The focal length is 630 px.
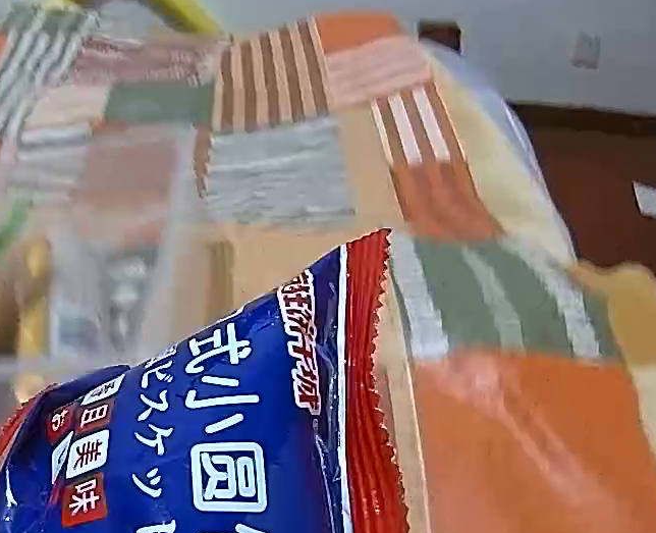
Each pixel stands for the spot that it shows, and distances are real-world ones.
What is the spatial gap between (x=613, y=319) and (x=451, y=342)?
0.086 metres

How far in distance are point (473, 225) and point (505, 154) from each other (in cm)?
11.5

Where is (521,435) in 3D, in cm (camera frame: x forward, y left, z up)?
(21.4, -7.1, -5.7)

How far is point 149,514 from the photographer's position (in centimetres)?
7.5

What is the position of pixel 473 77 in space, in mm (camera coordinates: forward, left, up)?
(665, -166, 209)

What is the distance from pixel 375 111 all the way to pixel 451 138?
0.275 ft

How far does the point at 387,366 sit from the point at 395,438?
33 mm

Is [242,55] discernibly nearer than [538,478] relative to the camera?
No

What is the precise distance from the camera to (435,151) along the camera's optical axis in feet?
1.714

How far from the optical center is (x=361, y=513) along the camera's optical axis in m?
0.083

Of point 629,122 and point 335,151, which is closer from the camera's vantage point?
point 335,151

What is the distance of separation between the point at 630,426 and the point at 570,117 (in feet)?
5.621

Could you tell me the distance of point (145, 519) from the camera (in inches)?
2.93

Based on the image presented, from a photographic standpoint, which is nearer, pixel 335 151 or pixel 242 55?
pixel 335 151

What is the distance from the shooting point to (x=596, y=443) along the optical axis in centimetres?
21.4

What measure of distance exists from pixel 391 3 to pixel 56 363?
1563mm

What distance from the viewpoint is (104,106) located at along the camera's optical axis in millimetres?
597

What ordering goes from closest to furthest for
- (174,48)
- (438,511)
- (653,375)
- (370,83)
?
(438,511), (653,375), (370,83), (174,48)

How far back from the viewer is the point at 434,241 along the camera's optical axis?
32.5cm

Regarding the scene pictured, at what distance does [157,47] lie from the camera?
0.805 metres

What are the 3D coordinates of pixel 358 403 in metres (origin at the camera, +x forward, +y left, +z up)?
(0.092, -0.005, -0.020)

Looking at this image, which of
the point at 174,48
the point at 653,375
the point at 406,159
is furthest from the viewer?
the point at 174,48

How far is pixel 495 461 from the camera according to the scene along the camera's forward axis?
0.676 feet
